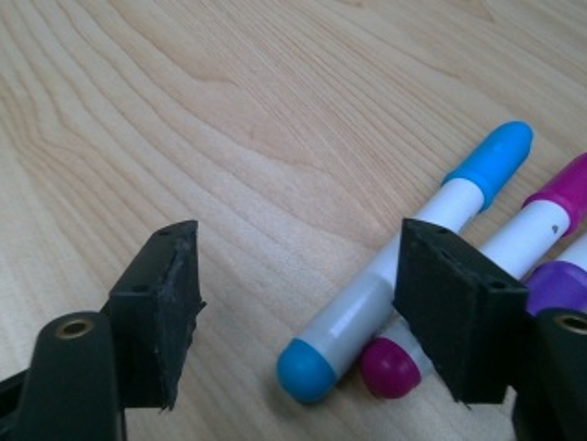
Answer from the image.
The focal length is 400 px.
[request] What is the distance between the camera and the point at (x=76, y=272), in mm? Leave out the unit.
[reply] 109
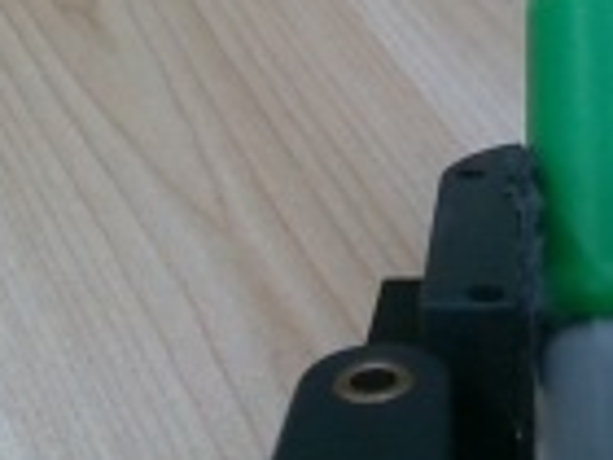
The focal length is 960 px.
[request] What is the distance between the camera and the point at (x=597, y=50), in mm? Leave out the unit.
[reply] 101
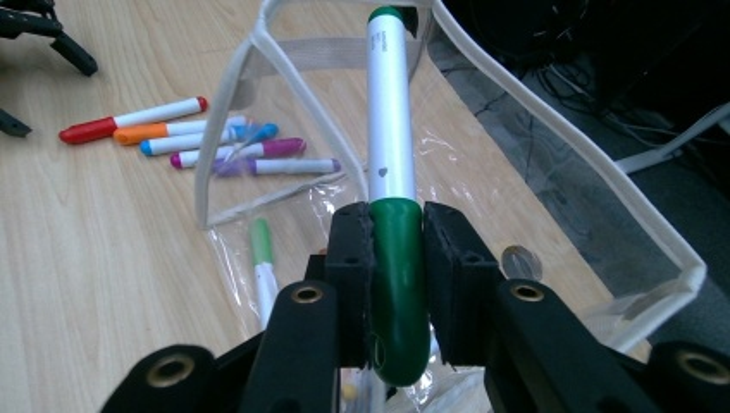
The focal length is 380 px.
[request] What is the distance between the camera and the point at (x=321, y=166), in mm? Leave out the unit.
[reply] 400
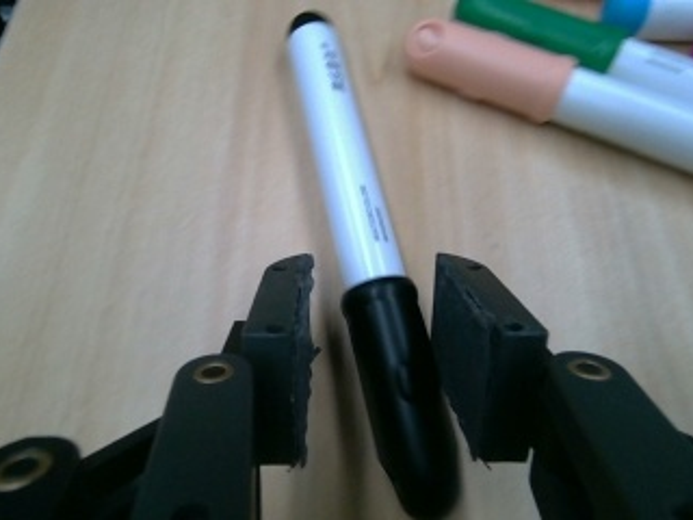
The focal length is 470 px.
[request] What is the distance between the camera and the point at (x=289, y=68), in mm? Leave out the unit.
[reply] 147
